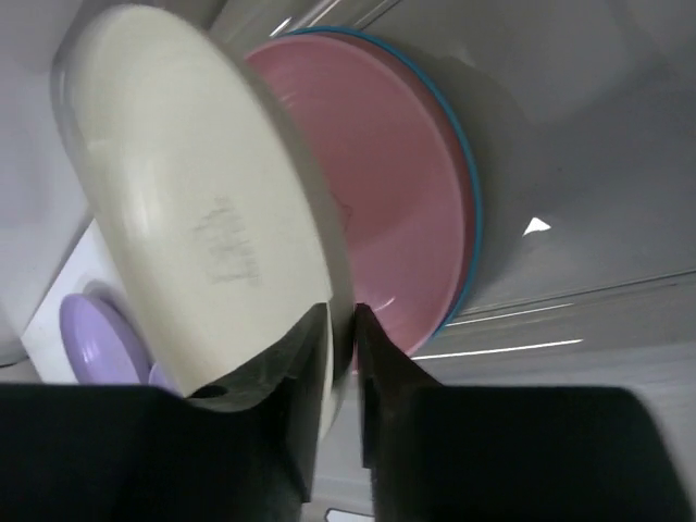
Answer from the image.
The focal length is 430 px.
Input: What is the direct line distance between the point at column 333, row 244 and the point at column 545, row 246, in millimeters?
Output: 137 millimeters.
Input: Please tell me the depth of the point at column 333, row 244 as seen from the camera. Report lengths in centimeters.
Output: 12.5 centimeters.
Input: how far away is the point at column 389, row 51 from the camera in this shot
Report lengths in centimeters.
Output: 21.0 centimeters.
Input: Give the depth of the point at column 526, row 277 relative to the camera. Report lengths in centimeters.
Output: 22.6 centimeters.
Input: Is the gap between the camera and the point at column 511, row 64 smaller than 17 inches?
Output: Yes.
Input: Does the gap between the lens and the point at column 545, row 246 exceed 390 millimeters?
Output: No.
